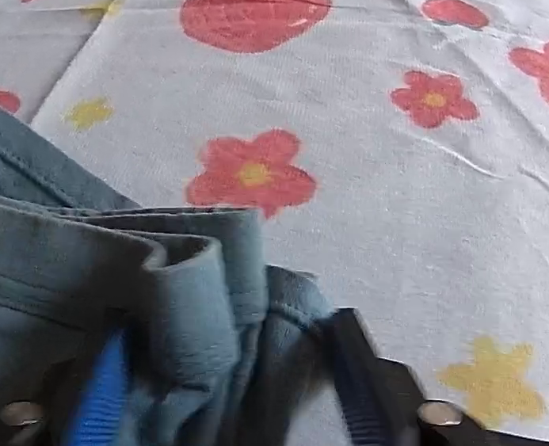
<question>How much distance separates the camera from the spot at pixel (193, 155)? Use a full sentence.</question>
<answer>The spot at pixel (193, 155) appears at a camera distance of 18.2 cm.</answer>
<question>Camera-to-spot at pixel (112, 396) range? Use a full sentence.</question>
<answer>The depth of the spot at pixel (112, 396) is 9.1 cm.</answer>
<question>What's the camera depth reading for the spot at pixel (540, 386)? Use a full sentence.</question>
<answer>The spot at pixel (540, 386) has a depth from the camera of 12.2 cm.</answer>
<question>what is distance of the spot at pixel (531, 198) to the camera
Use a full sentence.</question>
<answer>In camera coordinates, the spot at pixel (531, 198) has a depth of 16.0 cm.</answer>
<question>Distance, the spot at pixel (375, 340) to the spot at pixel (193, 155)? Reply in plain English.</question>
<answer>Straight-line distance, the spot at pixel (375, 340) to the spot at pixel (193, 155): 9.5 cm.</answer>
<question>the depth at the spot at pixel (375, 340)? Use a full sentence.</question>
<answer>The spot at pixel (375, 340) appears at a camera distance of 13.5 cm.</answer>
<question>i need the depth for the spot at pixel (538, 213)
Use a full sentence.</question>
<answer>The range from the camera to the spot at pixel (538, 213) is 15.6 cm.</answer>
<question>The spot at pixel (368, 291): more than 32 cm from the lens or not? (yes/no)</question>
<answer>No.</answer>
